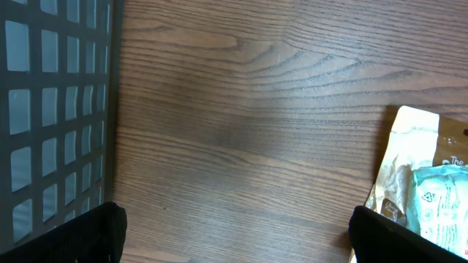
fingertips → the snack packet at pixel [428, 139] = 24.8 centimetres.
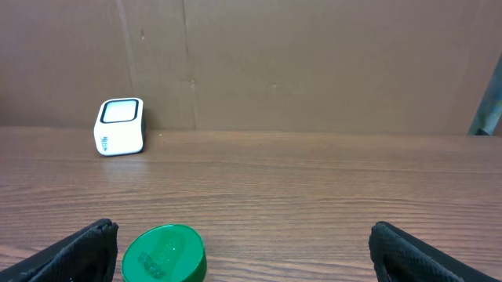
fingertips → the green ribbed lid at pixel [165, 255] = 14.4 centimetres.
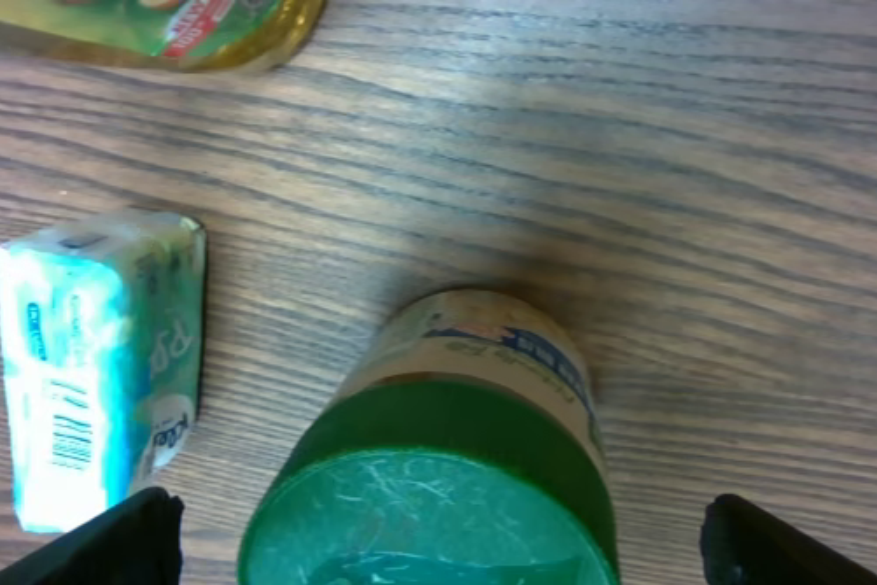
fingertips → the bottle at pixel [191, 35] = 10.3 centimetres.
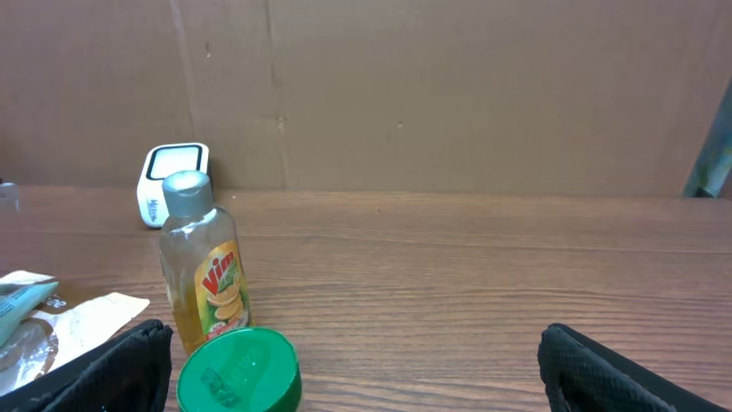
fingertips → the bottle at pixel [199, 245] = 20.3 centimetres.
